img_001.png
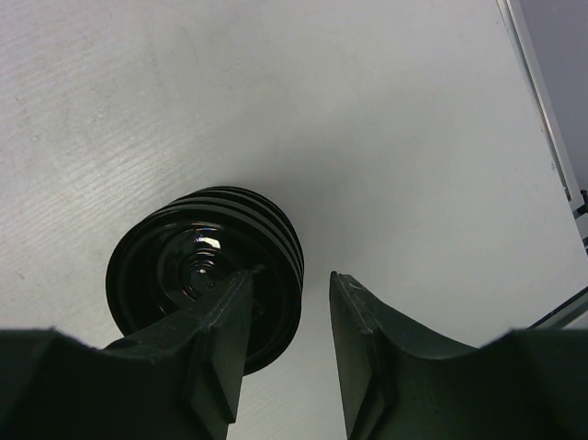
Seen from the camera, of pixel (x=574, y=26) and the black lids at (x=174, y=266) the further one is pixel (x=574, y=26).
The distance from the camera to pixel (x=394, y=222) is 258 mm.
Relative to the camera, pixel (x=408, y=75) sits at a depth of 248 mm.
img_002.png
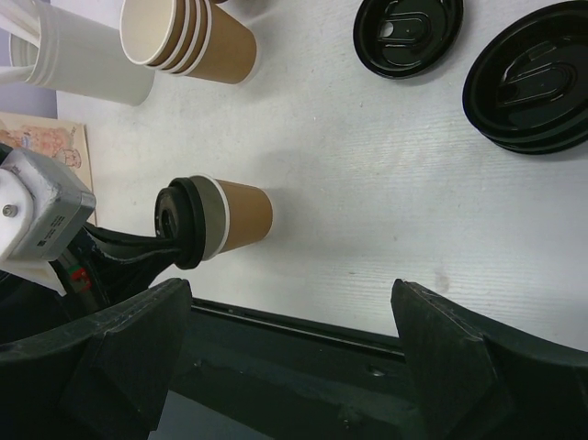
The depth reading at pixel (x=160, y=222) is 356 mm.
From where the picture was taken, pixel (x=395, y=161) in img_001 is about 252 mm away.
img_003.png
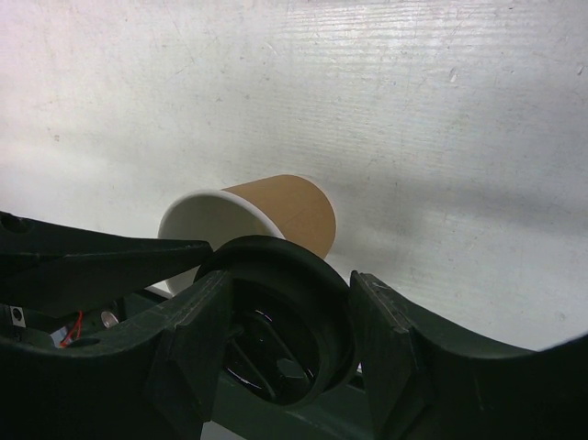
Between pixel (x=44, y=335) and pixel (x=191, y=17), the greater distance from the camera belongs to pixel (x=191, y=17).
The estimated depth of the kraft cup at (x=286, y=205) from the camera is 192 mm.
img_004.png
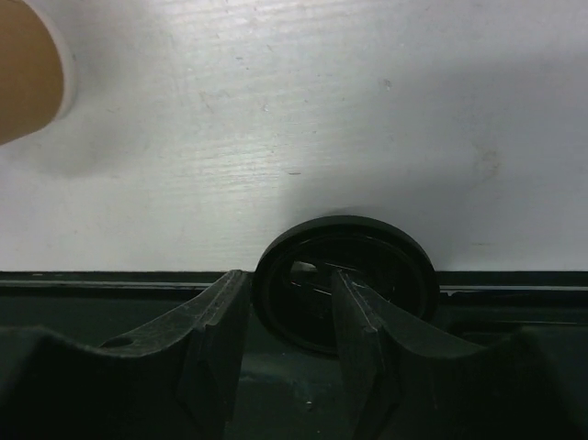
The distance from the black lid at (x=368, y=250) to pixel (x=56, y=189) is 180 mm.
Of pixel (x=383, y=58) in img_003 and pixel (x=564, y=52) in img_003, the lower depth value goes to pixel (x=564, y=52) in img_003.
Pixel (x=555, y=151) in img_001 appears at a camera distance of 299 mm.
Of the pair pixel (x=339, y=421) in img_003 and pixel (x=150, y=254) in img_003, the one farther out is pixel (x=339, y=421) in img_003.
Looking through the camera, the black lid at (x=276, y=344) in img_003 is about 151 mm away.
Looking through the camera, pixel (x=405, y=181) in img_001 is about 256 mm away.
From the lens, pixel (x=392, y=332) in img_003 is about 88 mm away.
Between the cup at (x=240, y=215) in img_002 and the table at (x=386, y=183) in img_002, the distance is 140 mm.
